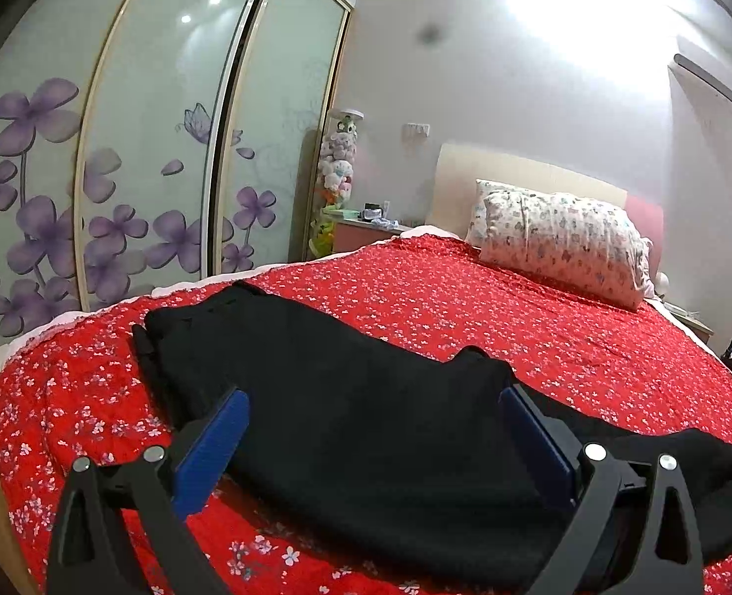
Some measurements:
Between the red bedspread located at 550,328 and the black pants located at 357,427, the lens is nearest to the black pants.
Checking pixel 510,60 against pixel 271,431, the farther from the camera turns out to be pixel 510,60.
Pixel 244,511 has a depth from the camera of five inches.
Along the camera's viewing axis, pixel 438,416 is nine inches out.
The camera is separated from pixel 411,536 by five inches.
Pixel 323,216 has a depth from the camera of seventy-five inches.
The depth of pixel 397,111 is seventy inches.
